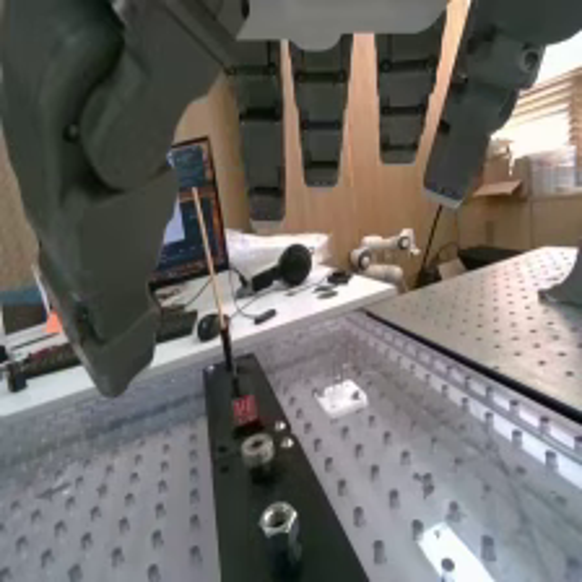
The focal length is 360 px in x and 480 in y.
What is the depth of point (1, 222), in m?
2.427
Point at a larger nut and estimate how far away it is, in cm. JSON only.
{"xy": [279, 523], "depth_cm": 19.3}
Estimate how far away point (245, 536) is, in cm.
20.7
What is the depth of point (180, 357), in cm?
77.9
